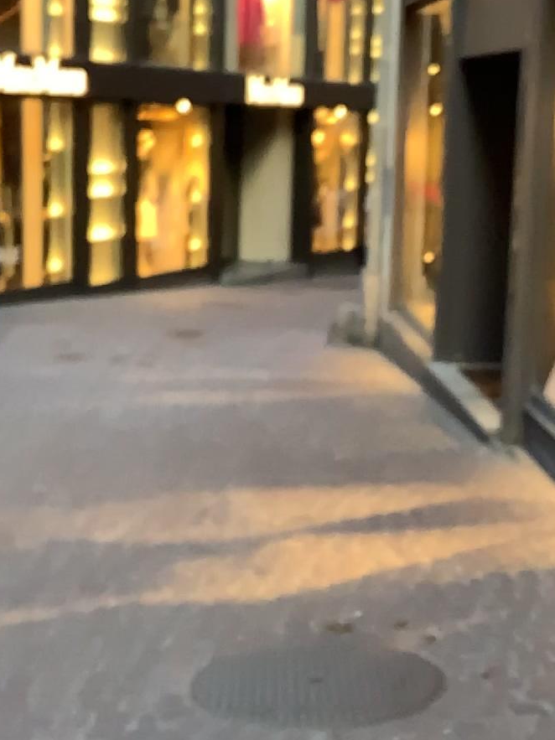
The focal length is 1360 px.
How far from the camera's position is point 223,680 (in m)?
3.77

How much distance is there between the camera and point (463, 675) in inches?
149

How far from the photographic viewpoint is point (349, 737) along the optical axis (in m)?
3.35

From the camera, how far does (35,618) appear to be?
4.34 meters

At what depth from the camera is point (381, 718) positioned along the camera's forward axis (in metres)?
3.47
